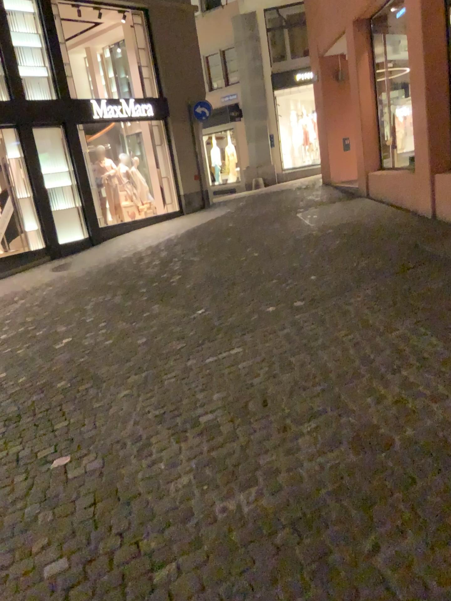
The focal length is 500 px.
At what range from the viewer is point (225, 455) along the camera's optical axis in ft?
8.22

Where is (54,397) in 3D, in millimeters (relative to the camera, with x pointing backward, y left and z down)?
(-3863, 1315, 794)

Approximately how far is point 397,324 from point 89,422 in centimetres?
222

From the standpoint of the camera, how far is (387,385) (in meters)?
2.80

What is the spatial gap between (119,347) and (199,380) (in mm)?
1418

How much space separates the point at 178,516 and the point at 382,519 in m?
0.84

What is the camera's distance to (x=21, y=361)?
16.3ft

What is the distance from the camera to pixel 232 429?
8.97ft

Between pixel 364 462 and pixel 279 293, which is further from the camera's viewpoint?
pixel 279 293

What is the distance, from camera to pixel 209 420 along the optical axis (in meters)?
2.91

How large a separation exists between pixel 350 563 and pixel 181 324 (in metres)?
3.33

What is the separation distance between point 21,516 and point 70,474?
337mm

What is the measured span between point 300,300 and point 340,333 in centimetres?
93

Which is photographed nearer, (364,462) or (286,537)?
(286,537)

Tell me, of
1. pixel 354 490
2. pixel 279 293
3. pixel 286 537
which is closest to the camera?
pixel 286 537

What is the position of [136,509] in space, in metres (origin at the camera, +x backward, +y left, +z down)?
(-2.25, 0.40, 0.97)

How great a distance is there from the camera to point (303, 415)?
2701 millimetres

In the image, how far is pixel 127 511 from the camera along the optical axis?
2.25m

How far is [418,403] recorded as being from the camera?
8.30ft

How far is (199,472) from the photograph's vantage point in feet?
7.93

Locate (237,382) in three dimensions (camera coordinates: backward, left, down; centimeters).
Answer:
(-332, -8, 59)

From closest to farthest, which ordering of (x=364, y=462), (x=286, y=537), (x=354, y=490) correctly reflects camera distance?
1. (x=286, y=537)
2. (x=354, y=490)
3. (x=364, y=462)
